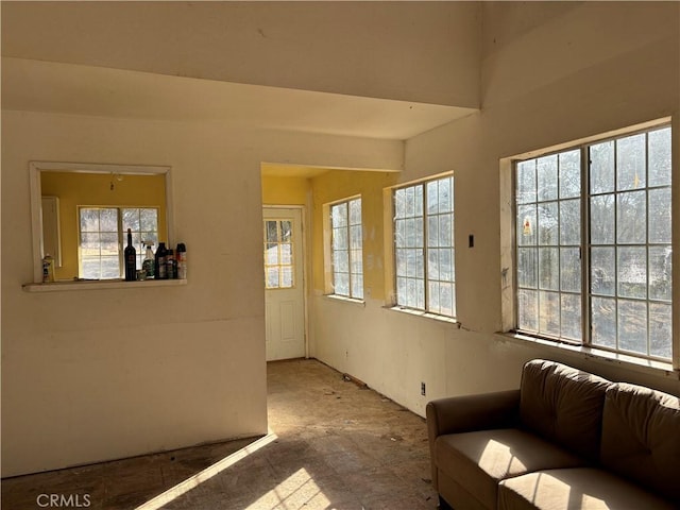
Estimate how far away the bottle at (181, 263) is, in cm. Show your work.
Opposite edges: (181, 242), (181, 279)
Physical span ≈ 26.9 cm
Apparent span = 279 - 242 = 37 px
Focal length ≈ 480 px
Depth = focal length · physical span / apparent span = 480 · 26.9 / 37 = 349.0 cm
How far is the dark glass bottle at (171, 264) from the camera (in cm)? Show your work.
Opposite edges: (170, 248), (171, 279)
Physical span ≈ 22.4 cm
Apparent span = √((171 - 170)² + (279 - 248)²) = 31 px
Depth = focal length · physical span / apparent span = 480 · 22.4 / 31 = 346.8 cm
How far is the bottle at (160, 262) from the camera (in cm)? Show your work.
Opposite edges: (161, 241), (160, 279)
Physical span ≈ 26.8 cm
Apparent span = √((161 - 160)² + (279 - 241)²) = 38 px
Depth = focal length · physical span / apparent span = 480 · 26.8 / 38 = 338.5 cm
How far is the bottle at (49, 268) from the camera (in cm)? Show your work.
Opposite edges: (47, 253), (48, 282)
Physical span ≈ 19.5 cm
Apparent span = √((48 - 47)² + (282 - 253)²) = 29 px
Depth = focal length · physical span / apparent span = 480 · 19.5 / 29 = 322.8 cm
